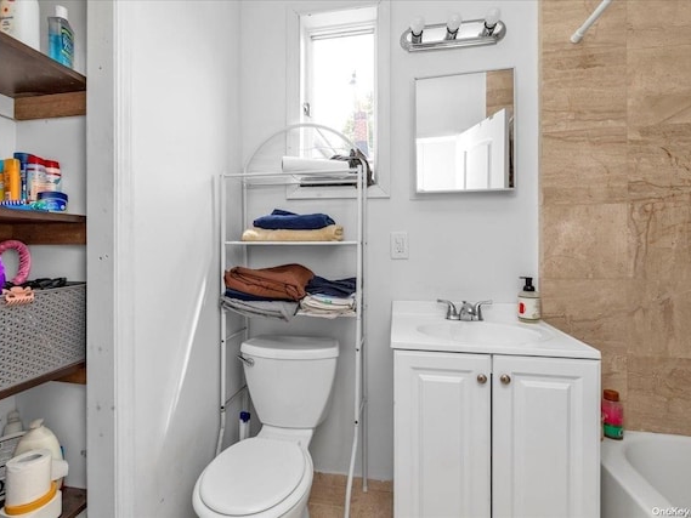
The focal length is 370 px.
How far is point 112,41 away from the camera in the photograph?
3.13 feet

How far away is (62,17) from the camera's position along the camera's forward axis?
0.97 metres

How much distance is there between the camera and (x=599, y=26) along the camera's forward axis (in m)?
1.50

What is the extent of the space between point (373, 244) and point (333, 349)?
1.66ft

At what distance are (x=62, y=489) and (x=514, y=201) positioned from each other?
1.87m

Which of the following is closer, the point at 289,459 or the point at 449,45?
the point at 289,459

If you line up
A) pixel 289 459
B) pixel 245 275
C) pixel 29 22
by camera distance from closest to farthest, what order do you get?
pixel 29 22, pixel 289 459, pixel 245 275

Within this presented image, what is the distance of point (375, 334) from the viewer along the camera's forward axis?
1.68m

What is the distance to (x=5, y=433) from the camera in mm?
1011

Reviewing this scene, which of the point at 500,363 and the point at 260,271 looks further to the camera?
the point at 260,271

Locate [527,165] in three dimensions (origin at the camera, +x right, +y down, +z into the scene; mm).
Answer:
(763, -393, 1581)

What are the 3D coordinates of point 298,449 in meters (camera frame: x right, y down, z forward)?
(-0.17, 0.66, 1.28)

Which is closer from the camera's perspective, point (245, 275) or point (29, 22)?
point (29, 22)

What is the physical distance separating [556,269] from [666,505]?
0.80 m

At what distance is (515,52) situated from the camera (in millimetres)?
1575

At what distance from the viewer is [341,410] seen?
1711 millimetres

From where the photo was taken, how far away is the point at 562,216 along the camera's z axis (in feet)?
5.00

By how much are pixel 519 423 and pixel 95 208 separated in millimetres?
1381

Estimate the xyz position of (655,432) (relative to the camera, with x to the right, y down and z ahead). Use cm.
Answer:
(121, 68, 149)

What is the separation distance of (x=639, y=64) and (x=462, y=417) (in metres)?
1.51

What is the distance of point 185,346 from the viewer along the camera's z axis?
1.29m

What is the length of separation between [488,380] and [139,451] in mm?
1060

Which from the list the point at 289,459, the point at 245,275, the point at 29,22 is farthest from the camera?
the point at 245,275
